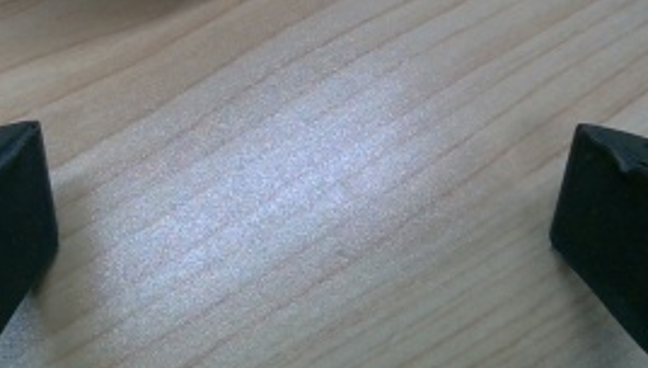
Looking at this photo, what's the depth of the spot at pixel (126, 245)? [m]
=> 0.095
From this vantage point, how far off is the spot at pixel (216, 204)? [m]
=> 0.099
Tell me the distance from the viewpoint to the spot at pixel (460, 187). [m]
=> 0.106
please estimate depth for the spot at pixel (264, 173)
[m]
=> 0.102
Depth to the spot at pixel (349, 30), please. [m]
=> 0.116
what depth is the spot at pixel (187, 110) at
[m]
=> 0.105
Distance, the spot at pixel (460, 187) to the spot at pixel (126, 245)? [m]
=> 0.065
